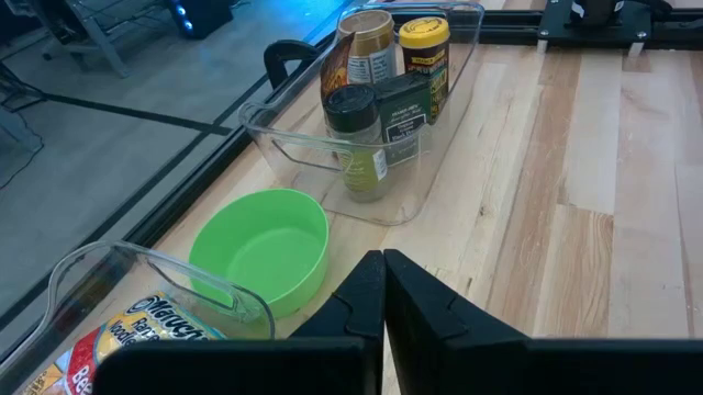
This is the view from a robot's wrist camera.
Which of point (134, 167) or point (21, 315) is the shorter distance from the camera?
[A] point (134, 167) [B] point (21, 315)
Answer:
[B] point (21, 315)
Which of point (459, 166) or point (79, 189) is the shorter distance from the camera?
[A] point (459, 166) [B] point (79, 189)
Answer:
[A] point (459, 166)
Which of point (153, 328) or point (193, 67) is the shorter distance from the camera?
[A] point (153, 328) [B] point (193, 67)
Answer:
[A] point (153, 328)
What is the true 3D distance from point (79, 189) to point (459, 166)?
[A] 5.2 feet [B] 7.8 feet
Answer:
[B] 7.8 feet
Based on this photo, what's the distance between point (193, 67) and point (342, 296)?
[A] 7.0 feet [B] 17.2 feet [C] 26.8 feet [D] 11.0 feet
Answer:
[D] 11.0 feet
